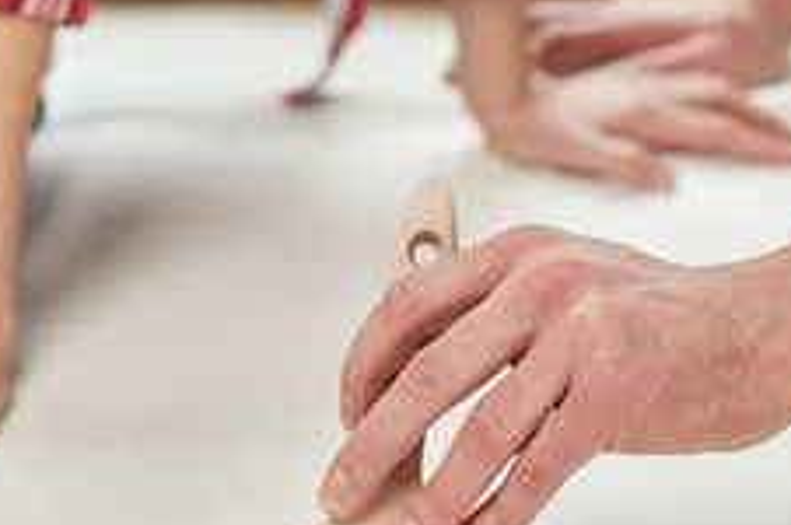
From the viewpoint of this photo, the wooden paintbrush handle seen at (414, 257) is 54.8 in away.
